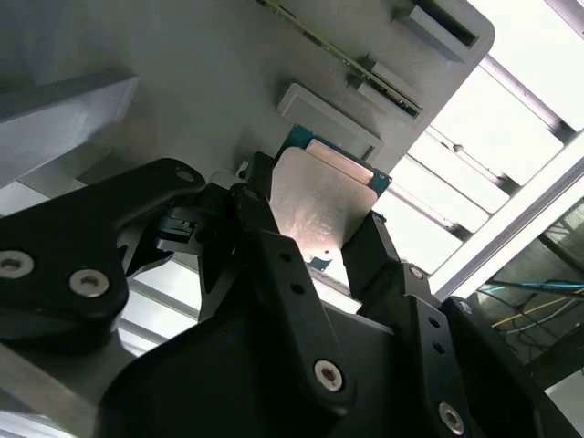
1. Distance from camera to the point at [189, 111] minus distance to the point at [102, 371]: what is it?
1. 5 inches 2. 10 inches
1
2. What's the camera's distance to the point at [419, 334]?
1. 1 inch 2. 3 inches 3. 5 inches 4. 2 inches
2
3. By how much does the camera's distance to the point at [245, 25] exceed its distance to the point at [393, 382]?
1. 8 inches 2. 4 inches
2
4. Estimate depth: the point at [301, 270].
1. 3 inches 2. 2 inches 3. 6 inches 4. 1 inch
1
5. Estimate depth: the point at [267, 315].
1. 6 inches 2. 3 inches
2
